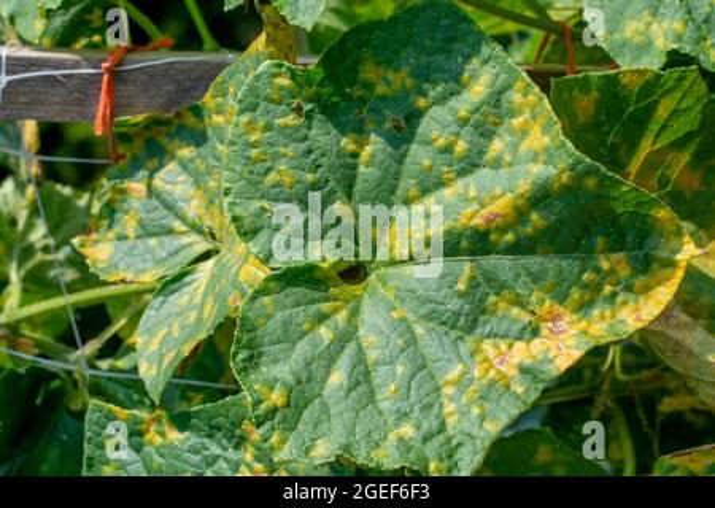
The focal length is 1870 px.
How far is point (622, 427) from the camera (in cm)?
85.4
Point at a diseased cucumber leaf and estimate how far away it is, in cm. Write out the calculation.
Location: (175, 227)
Endpoints: (153, 399), (261, 37)
Apparent size = √((261 − 153)² + (399 − 37)²) = 378 px
True size ≈ 16.0 cm
Distance = focal length × true size ÷ apparent size = 1870 × 16.0 ÷ 378 = 79.2 cm
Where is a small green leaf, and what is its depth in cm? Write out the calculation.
Location: (181, 443)
Endpoints: (86, 437), (347, 472)
Apparent size = √((347 − 86)² + (472 − 437)²) = 263 px
True size ≈ 10.9 cm
Distance = focal length × true size ÷ apparent size = 1870 × 10.9 ÷ 263 = 77.5 cm
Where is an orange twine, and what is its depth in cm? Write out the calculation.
Location: (108, 91)
Endpoints: (99, 135), (134, 46)
Apparent size = √((134 − 99)² + (135 − 46)²) = 96 px
True size ≈ 4.0 cm
Distance = focal length × true size ÷ apparent size = 1870 × 4.0 ÷ 96 = 77.9 cm
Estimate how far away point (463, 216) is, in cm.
69.8
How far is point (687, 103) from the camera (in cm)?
73.6
